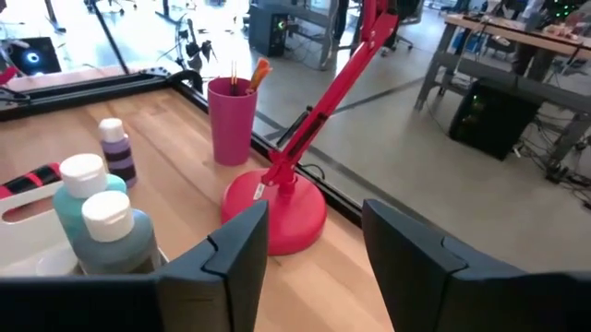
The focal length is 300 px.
Along the gripper's pointing direction, the red cup at column 231, row 116 lies ahead of the fingertips by 0.350 m.
In this image, the red cup at column 231, row 116 sits on the gripper's left.
